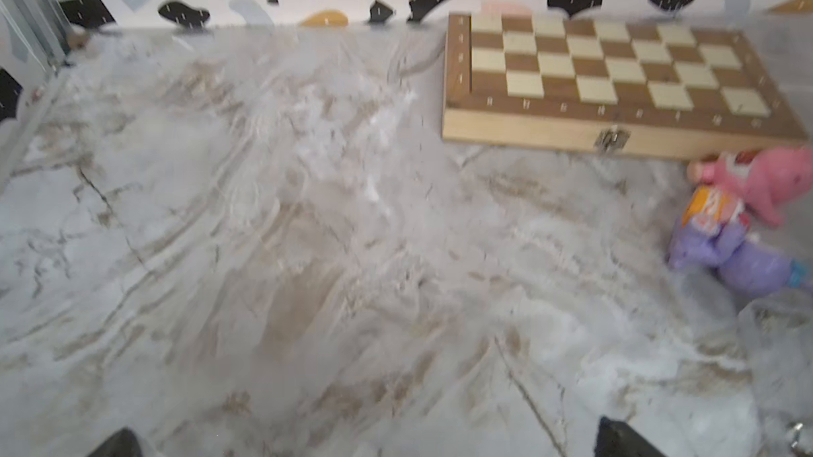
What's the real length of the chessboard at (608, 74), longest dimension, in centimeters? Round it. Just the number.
24
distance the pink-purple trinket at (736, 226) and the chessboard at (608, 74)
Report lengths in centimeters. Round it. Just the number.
13
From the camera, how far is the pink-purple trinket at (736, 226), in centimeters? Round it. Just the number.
25
